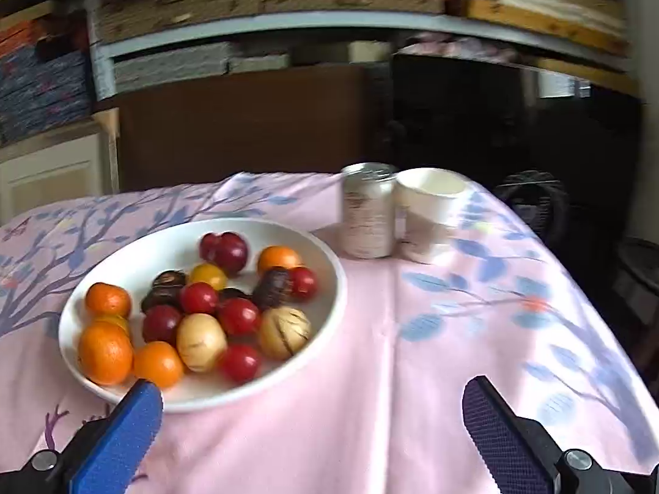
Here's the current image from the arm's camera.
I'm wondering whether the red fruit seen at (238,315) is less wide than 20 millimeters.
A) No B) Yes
A
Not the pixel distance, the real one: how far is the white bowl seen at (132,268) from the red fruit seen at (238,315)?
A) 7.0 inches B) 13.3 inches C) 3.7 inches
A
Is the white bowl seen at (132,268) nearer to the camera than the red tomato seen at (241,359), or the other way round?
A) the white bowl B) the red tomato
B
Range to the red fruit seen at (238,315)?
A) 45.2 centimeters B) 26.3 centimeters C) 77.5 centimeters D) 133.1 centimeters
B
